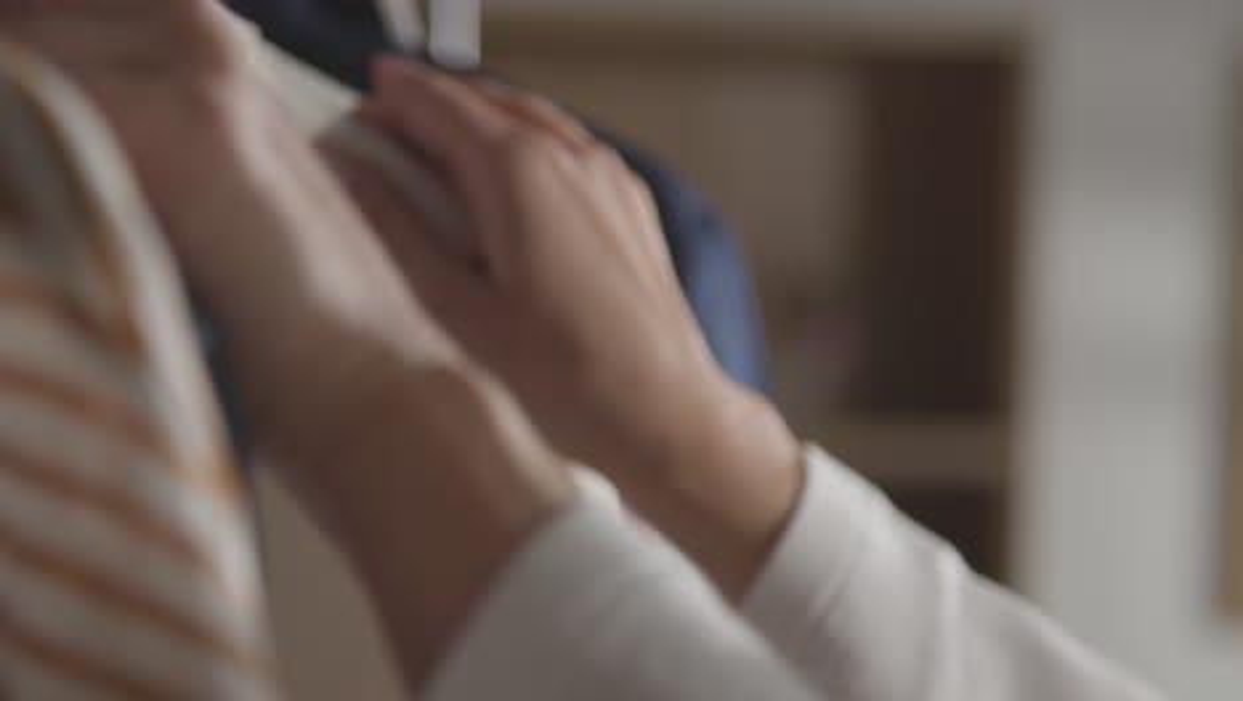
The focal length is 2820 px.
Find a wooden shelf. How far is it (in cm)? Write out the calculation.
Location: (922, 452)
Opposite edges: (822, 444), (1005, 458)
Apparent size = √((1005 - 822)² + (458 - 444)²) = 184 px
Actual size ≈ 21.3 cm
Depth = focal length × actual size / apparent size = 2820 × 21.3 / 184 = 326.4 cm
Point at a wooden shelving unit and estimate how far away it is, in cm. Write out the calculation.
Location: (843, 227)
Opposite edges: (673, 25), (1002, 577)
Apparent size = √((1002 - 673)² + (577 - 25)²) = 643 px
Actual size ≈ 77.6 cm
Depth = focal length × actual size / apparent size = 2820 × 77.6 / 643 = 340.3 cm
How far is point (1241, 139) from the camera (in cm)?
327.3
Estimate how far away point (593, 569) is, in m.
0.873
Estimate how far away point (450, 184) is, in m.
1.064
